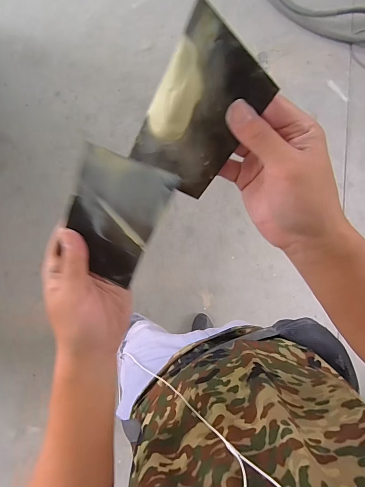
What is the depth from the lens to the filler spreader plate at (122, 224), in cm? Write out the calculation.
Edge pixels: (135, 160), (90, 272)
Real size across the view ≈ 10.2 cm
Size in pixels = sqrt((135 - 90)^2 + (272 - 160)^2) = 121 px
Focal length ≈ 310 px
Depth = focal length * real size / size in pixels = 310 * 10.2 / 121 = 26.1 cm
